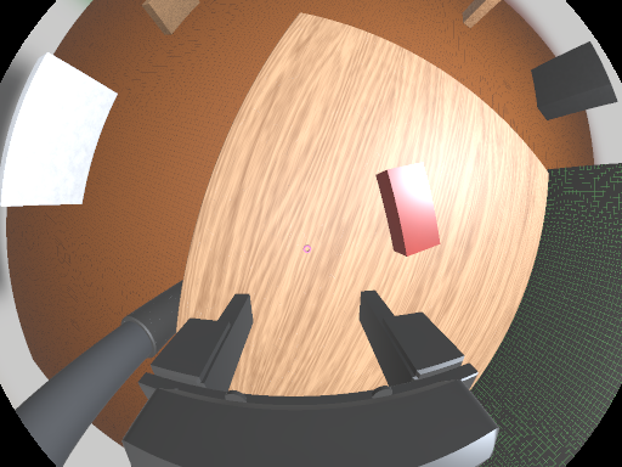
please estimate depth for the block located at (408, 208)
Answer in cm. 24.5 centimeters
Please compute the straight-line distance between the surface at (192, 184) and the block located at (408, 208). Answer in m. 1.026 meters
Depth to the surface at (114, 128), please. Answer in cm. 86.4 centimeters
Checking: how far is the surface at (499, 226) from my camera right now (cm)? 30.1 centimeters
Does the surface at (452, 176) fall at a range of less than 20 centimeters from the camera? no
